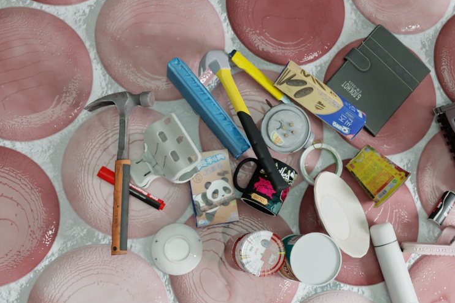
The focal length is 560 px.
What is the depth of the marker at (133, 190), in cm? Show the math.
Edges: (98, 170), (163, 207)
Real size across the line of sight ~ 14.9 cm
Size in the image = sqrt((163 - 98)**2 + (207 - 170)**2) = 75 px
Depth = focal length * real size / size in the image = 560 * 14.9 / 75 = 111.3 cm
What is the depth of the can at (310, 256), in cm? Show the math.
Edges: (282, 265), (341, 265)
Real size across the line of sight ~ 11.7 cm
Size in the image = 341 - 282 = 59 px
Depth = focal length * real size / size in the image = 560 * 11.7 / 59 = 111.1 cm
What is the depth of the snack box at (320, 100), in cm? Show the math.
Edges: (281, 72), (361, 129)
Real size across the line of sight ~ 20.9 cm
Size in the image = sqrt((361 - 281)**2 + (129 - 72)**2) = 98 px
Depth = focal length * real size / size in the image = 560 * 20.9 / 98 = 119.4 cm
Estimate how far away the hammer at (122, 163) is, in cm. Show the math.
Edges: (142, 91), (112, 254)
Real size across the line of sight ~ 31.9 cm
Size in the image = sqrt((142 - 112)**2 + (254 - 91)**2) = 166 px
Depth = focal length * real size / size in the image = 560 * 31.9 / 166 = 107.6 cm
